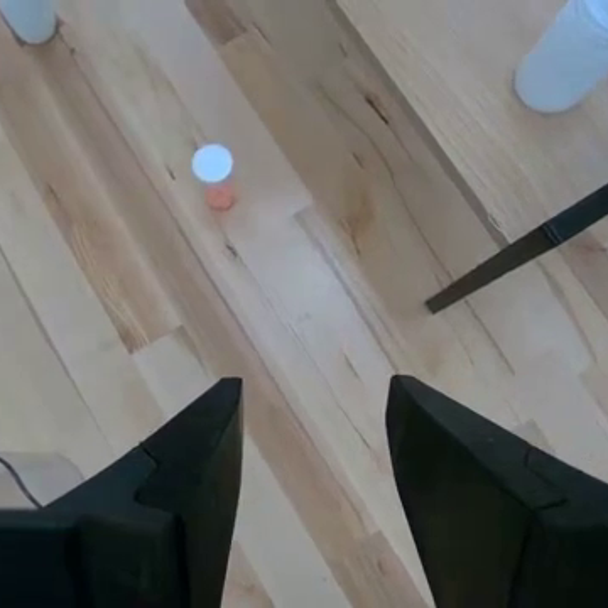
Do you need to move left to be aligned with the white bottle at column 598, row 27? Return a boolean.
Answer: False
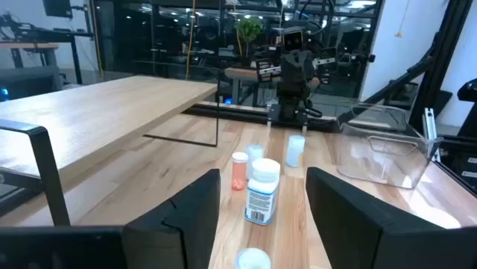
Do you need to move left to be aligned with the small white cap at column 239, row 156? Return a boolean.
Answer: True
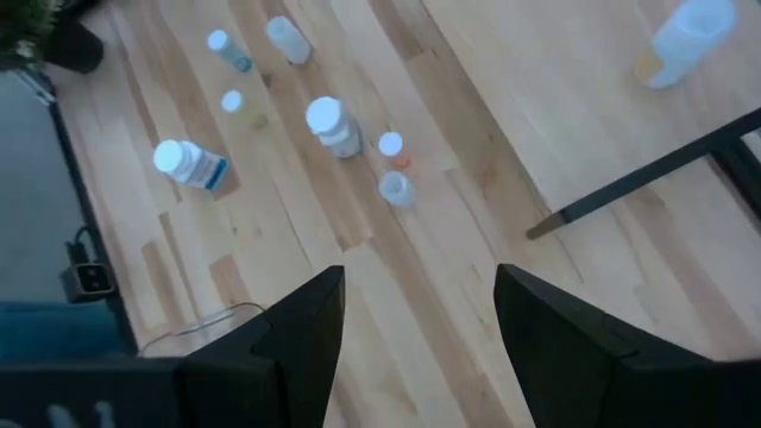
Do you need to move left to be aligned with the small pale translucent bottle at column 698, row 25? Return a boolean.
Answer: False
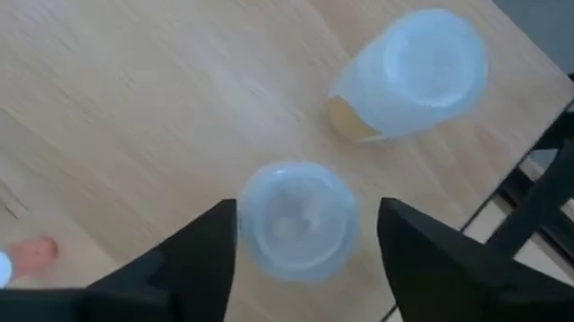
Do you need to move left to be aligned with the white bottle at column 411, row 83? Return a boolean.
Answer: False
